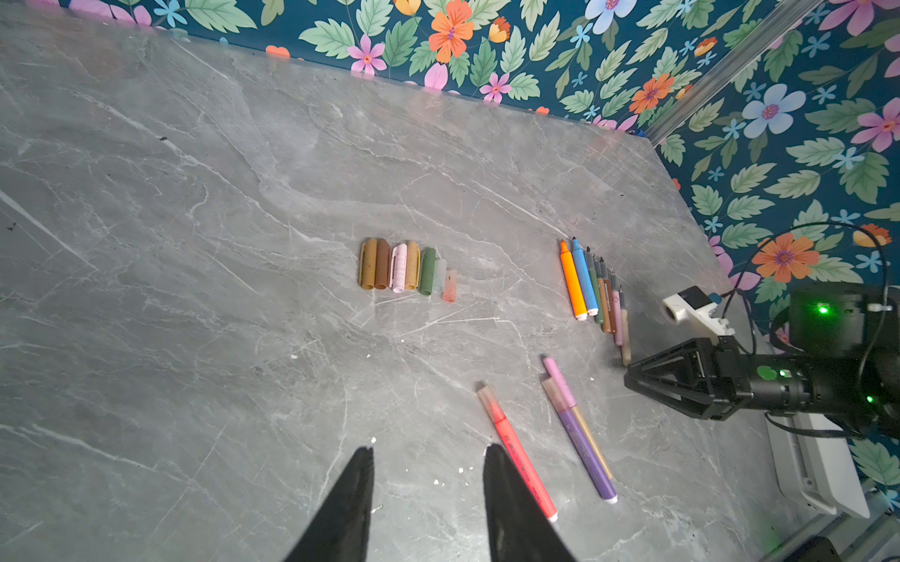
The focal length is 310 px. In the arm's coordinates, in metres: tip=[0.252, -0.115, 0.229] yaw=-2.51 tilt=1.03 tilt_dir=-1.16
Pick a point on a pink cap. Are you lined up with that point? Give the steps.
Pink cap: at (548, 359)
Where the gripper would land, going straight down: (343, 476)
Error right in the picture ≈ 0.229 m
Error up in the picture ≈ 0.114 m
Picture right, in the arm's axes = (cos(yaw), sin(yaw)) = (cos(-2.51), sin(-2.51)) = (-0.807, -0.590)
Picture up, in the arm's axes = (-sin(yaw), cos(yaw)) = (0.590, -0.807)
Move = error right · picture right + error up · picture up = 0.229 · (-0.807, -0.590) + 0.114 · (0.590, -0.807) = (-0.118, -0.227) m
Target = tip + move = (0.252, -0.115) + (-0.118, -0.227) = (0.134, -0.342) m
Distance to move = √((-0.118)² + (-0.227)²) = 0.256 m
Lined up (within 0.02 m)? 0.256 ≥ 0.02, so no
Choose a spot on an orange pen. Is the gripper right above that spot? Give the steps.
Orange pen: at (579, 309)
Where the gripper would land, going straight down: (343, 476)
Error right in the picture ≈ 0.293 m
Error up in the picture ≈ 0.184 m
Picture right, in the arm's axes = (cos(yaw), sin(yaw)) = (cos(-2.51), sin(-2.51)) = (-0.807, -0.590)
Picture up, in the arm's axes = (-sin(yaw), cos(yaw)) = (0.590, -0.807)
Move = error right · picture right + error up · picture up = 0.293 · (-0.807, -0.590) + 0.184 · (0.590, -0.807) = (-0.128, -0.321) m
Target = tip + move = (0.252, -0.115) + (-0.128, -0.321) = (0.124, -0.436) m
Distance to move = √((-0.128)² + (-0.321)²) = 0.346 m
Lined up (within 0.02 m)? 0.346 ≥ 0.02, so no
